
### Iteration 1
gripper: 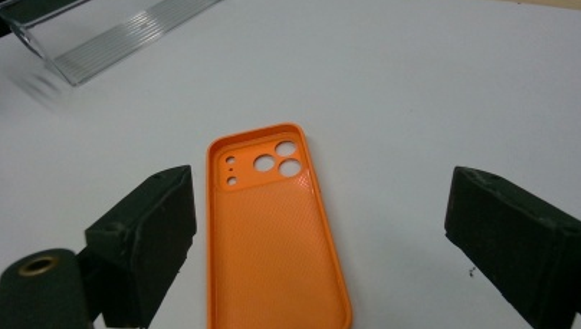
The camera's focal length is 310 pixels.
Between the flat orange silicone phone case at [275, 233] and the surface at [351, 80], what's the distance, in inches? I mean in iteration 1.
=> 6.4 inches.

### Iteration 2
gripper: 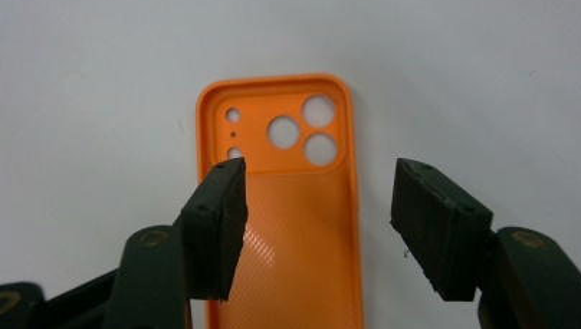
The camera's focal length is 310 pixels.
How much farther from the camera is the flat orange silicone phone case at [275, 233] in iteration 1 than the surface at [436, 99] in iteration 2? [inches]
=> 1.7 inches.
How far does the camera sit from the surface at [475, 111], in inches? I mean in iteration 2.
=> 6.0 inches.

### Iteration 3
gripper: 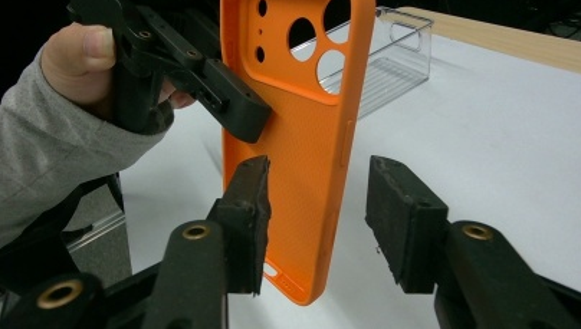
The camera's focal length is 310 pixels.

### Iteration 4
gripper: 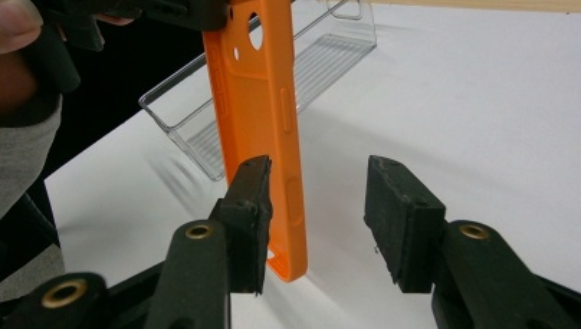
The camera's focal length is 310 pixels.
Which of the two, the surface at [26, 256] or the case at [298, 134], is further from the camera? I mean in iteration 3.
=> The surface at [26, 256].
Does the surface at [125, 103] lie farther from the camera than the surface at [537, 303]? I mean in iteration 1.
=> Yes.
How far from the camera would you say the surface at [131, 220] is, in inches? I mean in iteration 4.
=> 12.2 inches.
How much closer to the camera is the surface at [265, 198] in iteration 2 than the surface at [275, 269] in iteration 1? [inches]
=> 1.0 inches.
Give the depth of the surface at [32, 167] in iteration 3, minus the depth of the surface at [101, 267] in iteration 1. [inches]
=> 6.8 inches.
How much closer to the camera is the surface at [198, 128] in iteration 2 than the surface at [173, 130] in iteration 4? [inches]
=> 4.2 inches.
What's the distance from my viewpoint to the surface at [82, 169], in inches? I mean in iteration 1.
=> 10.4 inches.
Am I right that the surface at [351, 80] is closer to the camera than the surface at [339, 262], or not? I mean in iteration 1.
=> No.
